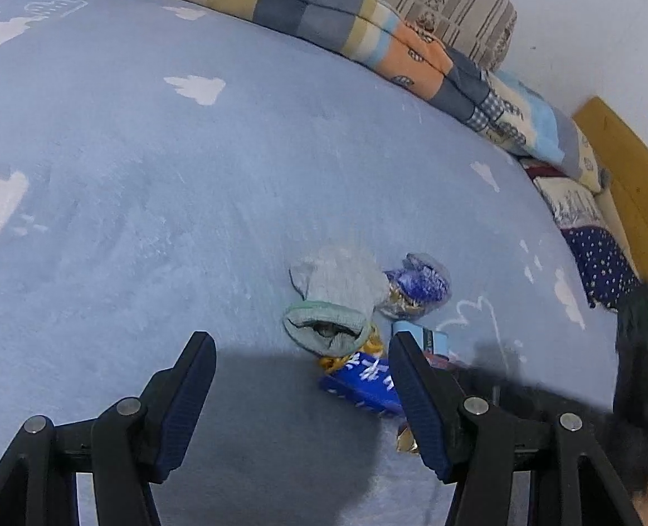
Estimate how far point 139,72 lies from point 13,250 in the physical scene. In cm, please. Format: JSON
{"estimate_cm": 27.4}

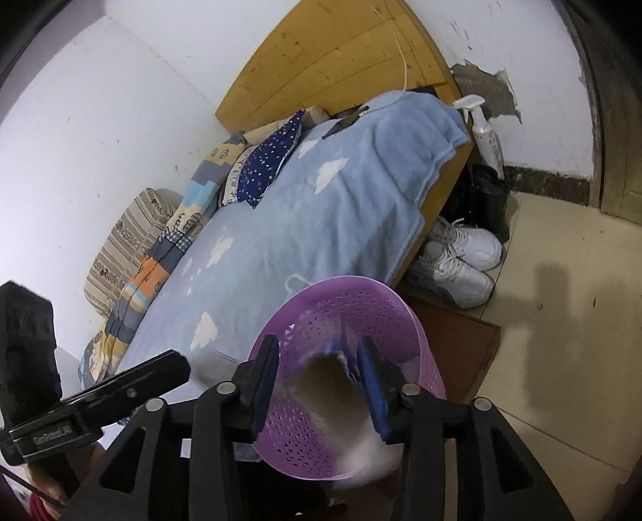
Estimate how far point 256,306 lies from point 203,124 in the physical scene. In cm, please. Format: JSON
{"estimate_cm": 140.7}

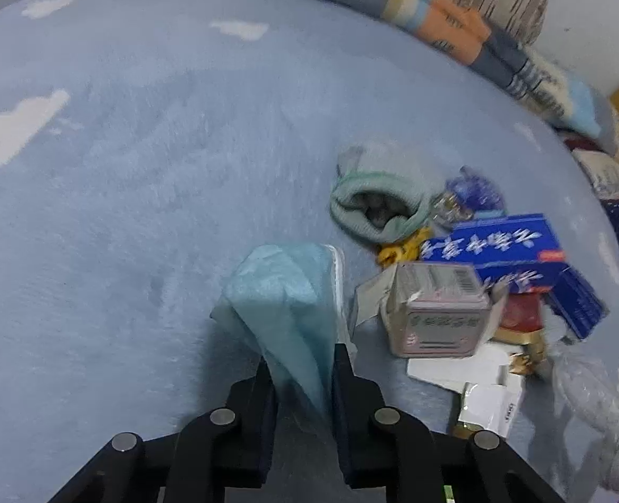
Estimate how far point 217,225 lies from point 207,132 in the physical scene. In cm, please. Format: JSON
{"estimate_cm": 7.6}

